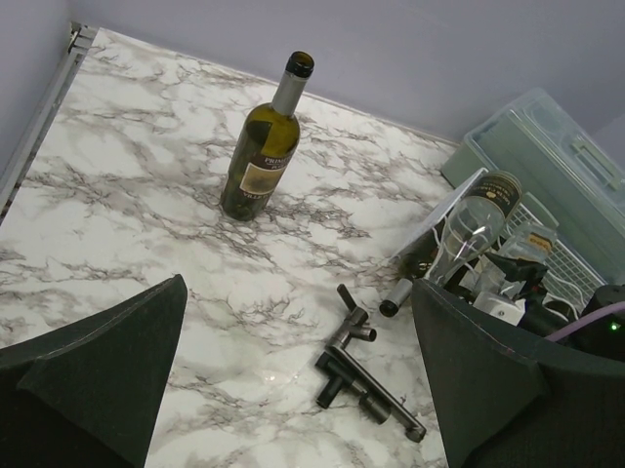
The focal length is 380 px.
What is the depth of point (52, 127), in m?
0.575
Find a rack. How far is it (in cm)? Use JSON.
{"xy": [575, 267], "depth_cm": 71.4}
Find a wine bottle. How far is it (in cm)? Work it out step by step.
Pixel: (262, 161)
Opposite edges: (244, 122), (295, 148)
Apparent size = sqrt((295 - 244)**2 + (148 - 122)**2) = 57 px
Real size ~ 7.1 cm
Distance from the camera = focal length * real size / apparent size = 380 * 7.1 / 57 = 47.3 cm
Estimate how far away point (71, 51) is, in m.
0.673
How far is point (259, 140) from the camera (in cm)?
47.9
